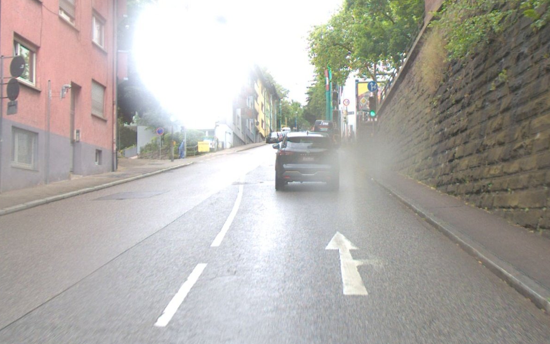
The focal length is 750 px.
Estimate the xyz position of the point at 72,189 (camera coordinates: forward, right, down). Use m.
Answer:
(23.12, -6.04, 0.49)

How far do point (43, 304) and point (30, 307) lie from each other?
0.48ft

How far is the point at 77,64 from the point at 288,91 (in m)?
11.2

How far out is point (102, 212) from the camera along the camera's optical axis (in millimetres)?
16491

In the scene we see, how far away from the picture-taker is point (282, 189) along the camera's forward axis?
20.3 meters

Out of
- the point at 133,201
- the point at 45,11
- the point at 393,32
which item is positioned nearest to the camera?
the point at 133,201

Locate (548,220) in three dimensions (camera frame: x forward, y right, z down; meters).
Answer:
(10.37, 3.85, 0.66)

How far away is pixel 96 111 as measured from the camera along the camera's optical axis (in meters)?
31.1

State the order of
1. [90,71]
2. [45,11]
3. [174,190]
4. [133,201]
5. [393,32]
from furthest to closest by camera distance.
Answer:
[393,32], [90,71], [45,11], [174,190], [133,201]

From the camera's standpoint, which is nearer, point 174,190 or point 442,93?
point 442,93

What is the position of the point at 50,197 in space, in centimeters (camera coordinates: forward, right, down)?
(2028, -588, 61)

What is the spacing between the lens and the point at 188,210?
1624cm

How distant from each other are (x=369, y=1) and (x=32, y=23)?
14.4 m

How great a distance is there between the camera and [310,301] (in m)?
7.30

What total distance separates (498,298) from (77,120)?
23901mm

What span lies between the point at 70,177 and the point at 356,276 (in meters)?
20.6

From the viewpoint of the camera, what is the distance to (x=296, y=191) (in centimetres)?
2062

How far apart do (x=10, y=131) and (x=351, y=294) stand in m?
16.8

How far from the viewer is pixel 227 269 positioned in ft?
29.7

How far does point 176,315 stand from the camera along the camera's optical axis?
6.75 metres

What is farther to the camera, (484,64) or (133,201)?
(133,201)

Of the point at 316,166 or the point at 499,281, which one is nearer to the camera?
the point at 499,281

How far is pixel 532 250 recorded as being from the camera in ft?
31.2
